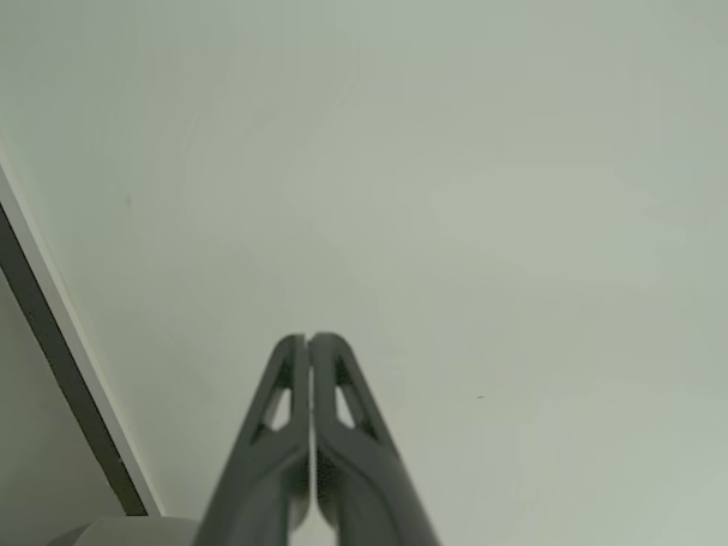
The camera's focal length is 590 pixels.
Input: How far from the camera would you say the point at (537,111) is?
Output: about 621 millimetres
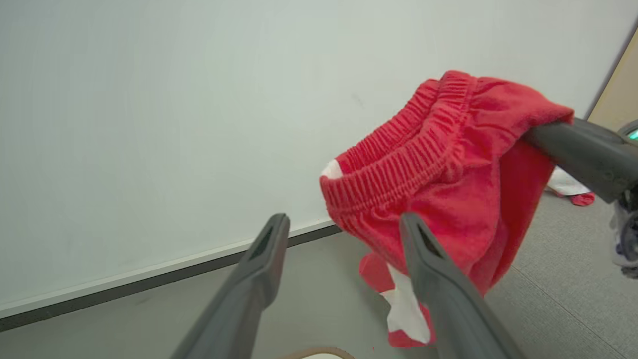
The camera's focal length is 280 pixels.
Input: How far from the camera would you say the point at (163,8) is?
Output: about 465 millimetres
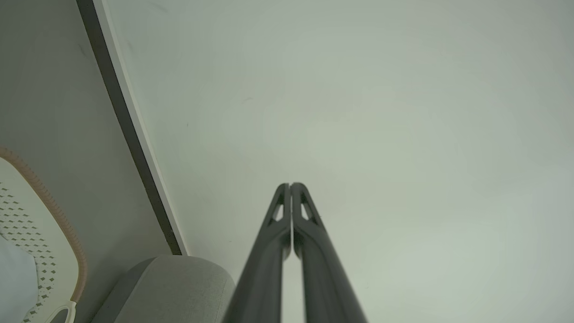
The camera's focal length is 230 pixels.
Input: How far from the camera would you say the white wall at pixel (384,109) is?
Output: about 623 millimetres
